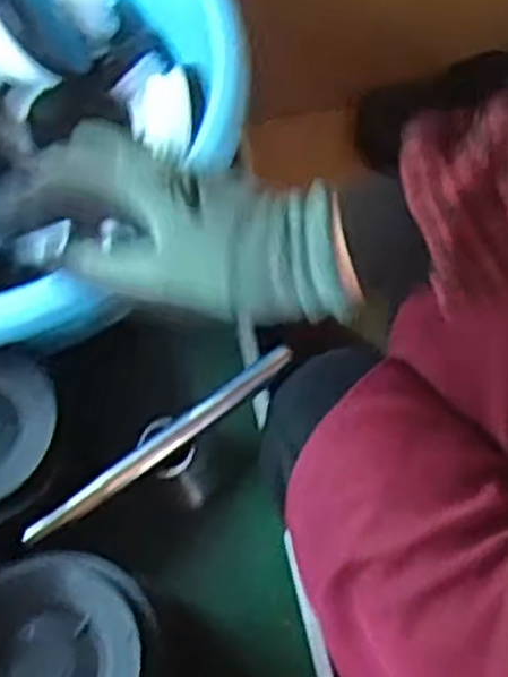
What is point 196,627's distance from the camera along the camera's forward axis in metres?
0.570

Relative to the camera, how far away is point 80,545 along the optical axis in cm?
57.3

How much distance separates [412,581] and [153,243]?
243 mm

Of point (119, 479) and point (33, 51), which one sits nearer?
point (119, 479)

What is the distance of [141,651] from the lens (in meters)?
0.460

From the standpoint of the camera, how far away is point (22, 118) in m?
0.653

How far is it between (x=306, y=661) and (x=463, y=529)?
0.152 meters

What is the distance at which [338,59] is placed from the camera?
116.9cm

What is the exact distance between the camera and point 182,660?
56.0 cm

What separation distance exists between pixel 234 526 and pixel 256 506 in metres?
0.020

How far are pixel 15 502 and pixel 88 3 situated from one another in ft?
1.180

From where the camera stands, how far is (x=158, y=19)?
0.667 metres

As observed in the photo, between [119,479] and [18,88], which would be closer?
[119,479]

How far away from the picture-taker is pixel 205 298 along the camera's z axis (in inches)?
15.76

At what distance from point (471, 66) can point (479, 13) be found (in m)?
0.071

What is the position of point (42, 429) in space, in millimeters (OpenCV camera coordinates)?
(-128, 57, 544)

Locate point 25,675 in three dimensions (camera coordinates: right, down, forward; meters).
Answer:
(-0.120, 0.178, 0.462)

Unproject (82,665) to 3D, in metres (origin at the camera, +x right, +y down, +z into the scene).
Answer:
(-0.090, 0.172, 0.460)

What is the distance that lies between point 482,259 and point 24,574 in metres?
0.295

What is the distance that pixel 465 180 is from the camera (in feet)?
1.174
